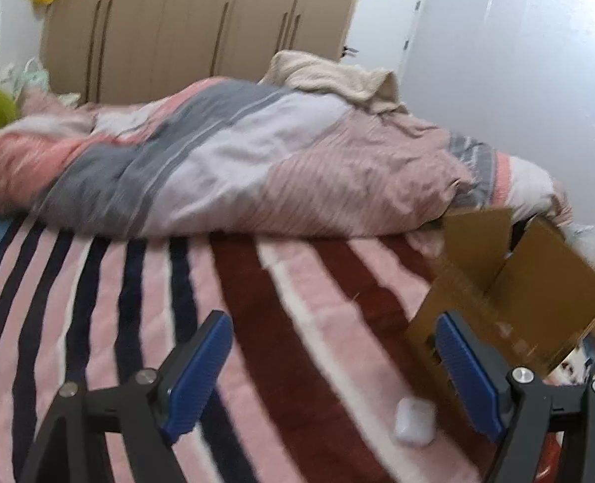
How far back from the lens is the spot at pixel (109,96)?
~152.7 centimeters

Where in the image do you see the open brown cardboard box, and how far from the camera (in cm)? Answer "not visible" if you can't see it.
(520,292), 31.6 centimeters

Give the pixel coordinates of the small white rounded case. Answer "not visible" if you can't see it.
(415,423)

